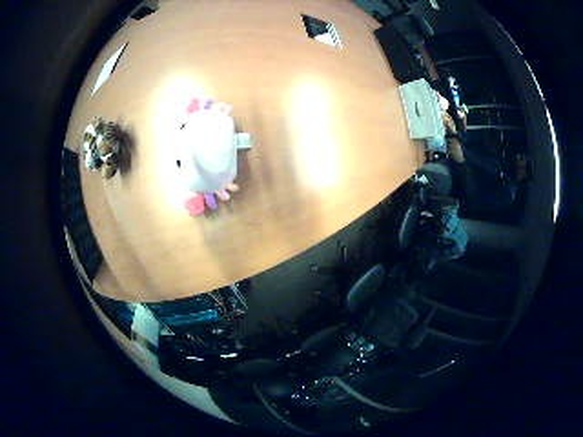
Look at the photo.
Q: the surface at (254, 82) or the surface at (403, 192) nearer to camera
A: the surface at (254, 82)
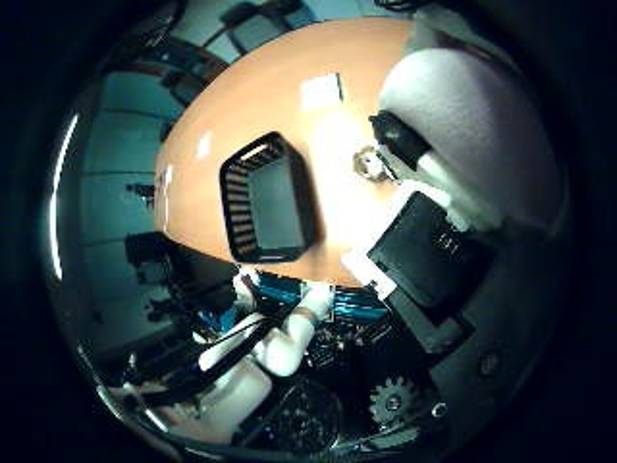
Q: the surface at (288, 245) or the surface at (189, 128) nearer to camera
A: the surface at (288, 245)
